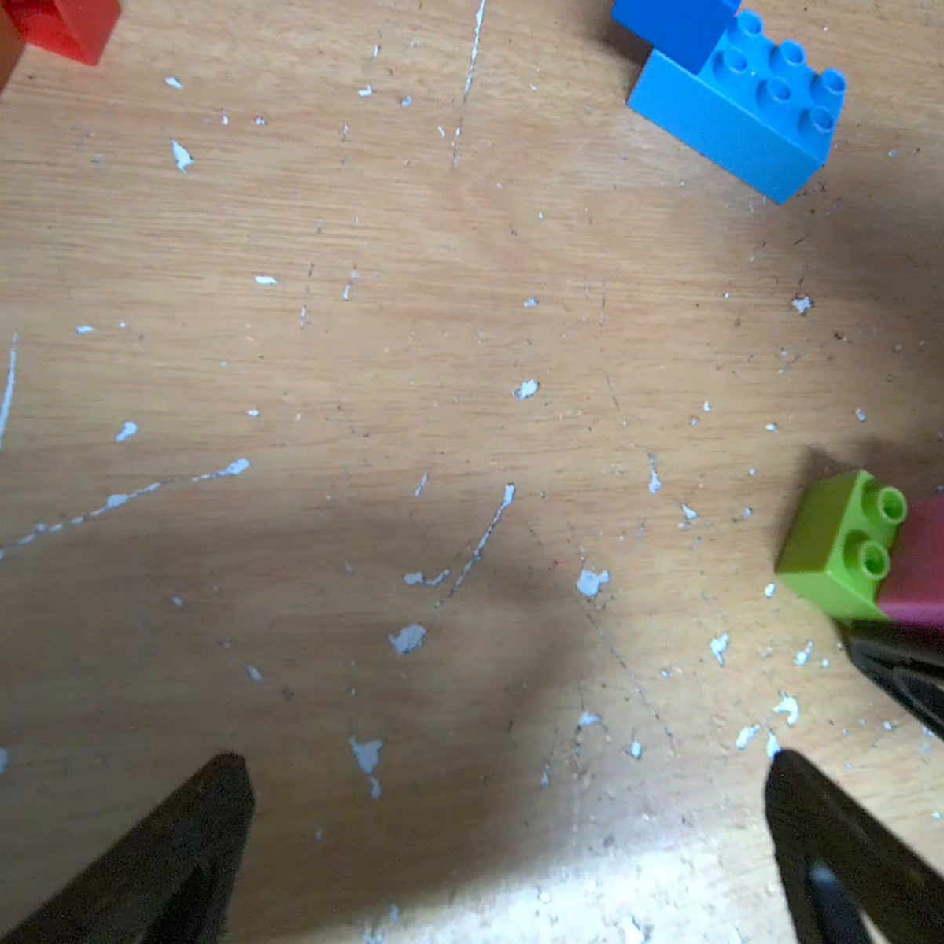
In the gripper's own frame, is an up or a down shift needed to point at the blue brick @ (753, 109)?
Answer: up
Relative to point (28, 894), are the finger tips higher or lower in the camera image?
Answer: higher
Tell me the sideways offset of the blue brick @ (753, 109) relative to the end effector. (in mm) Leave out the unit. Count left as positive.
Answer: -79
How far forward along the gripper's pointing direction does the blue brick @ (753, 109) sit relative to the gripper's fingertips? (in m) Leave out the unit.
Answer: 0.130
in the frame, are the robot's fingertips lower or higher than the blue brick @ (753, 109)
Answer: lower
